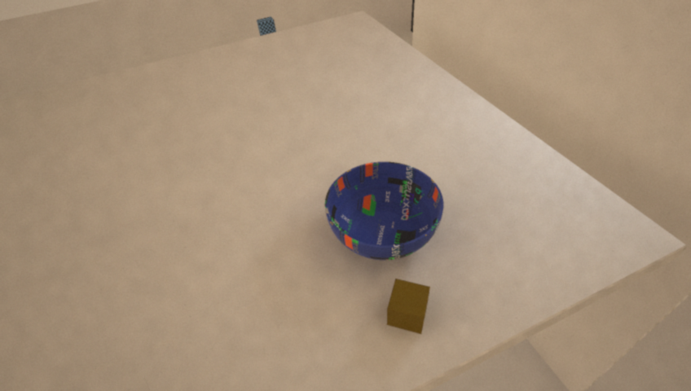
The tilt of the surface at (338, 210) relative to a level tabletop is 61°.
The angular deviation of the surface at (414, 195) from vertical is 30°.
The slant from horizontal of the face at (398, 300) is 0°.
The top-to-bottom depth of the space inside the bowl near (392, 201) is 2.5 in.
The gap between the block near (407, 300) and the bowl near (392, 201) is 1.0 in.
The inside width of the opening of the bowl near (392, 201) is 5.7 in.
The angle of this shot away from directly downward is 45°.
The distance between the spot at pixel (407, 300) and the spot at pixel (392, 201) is 6.9 in.
